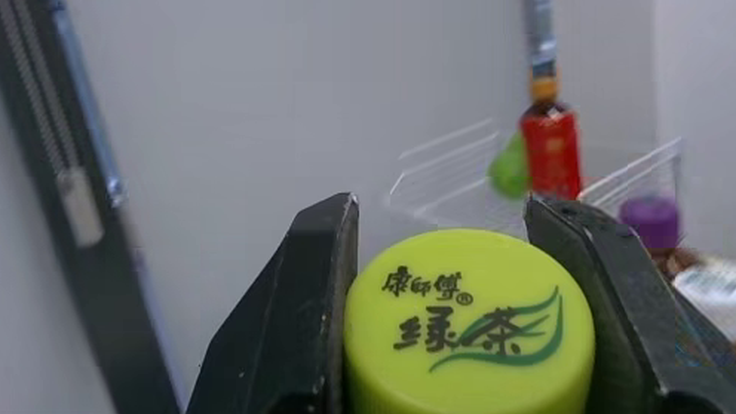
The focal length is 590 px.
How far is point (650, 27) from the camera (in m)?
0.824
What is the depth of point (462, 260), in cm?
7.8
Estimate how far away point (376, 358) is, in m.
0.066
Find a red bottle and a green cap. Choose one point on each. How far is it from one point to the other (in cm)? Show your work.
Red bottle: at (549, 123), depth ≈ 52.7 cm
Green cap: at (471, 330), depth ≈ 6.7 cm
Difference in the image plane ≈ 14.1 cm
Depth difference = 52.7 − 6.7 = 46.0 cm
Distance = √(difference in the image plane² + depth difference²) = √(14.1² + 46.0²) = 48.1 cm
